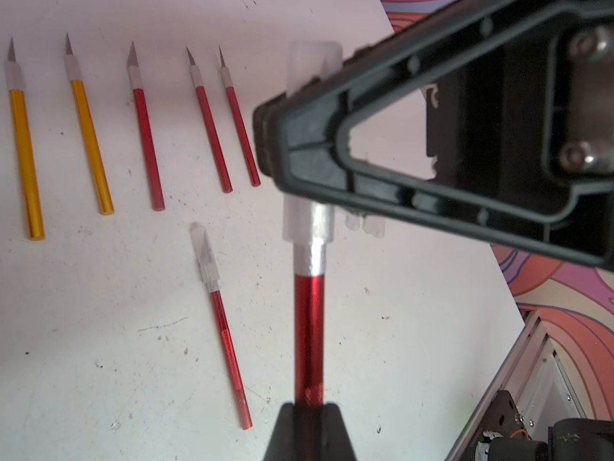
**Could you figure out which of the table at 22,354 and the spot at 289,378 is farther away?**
the spot at 289,378

